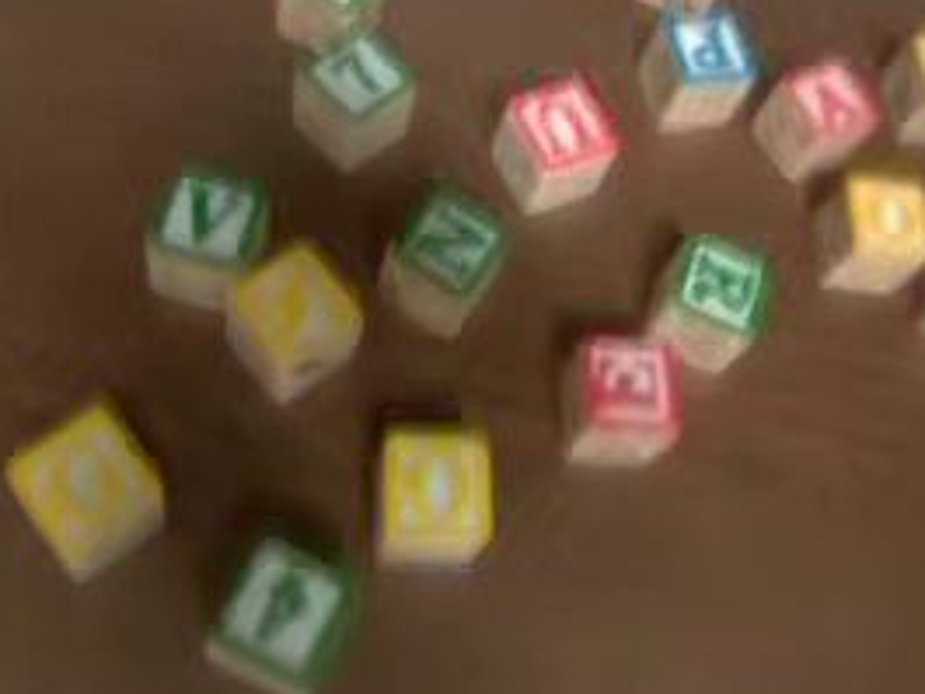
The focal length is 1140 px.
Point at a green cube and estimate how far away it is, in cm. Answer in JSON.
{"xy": [284, 608], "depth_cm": 29.6}
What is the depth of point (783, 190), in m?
0.43
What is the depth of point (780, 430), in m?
0.38
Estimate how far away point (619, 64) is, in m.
0.44
